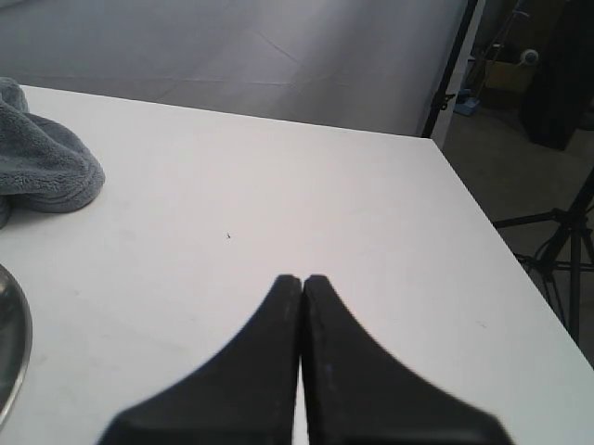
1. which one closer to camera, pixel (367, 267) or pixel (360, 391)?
Pretty sure it's pixel (360, 391).
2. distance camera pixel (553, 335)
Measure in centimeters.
It's roughly 39.5 cm from the lens.
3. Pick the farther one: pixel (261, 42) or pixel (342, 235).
Probably pixel (261, 42).
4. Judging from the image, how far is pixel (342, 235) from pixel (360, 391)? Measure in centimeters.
Around 40.2 cm.
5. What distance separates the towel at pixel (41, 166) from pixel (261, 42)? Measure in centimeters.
My estimate is 76.9 cm.
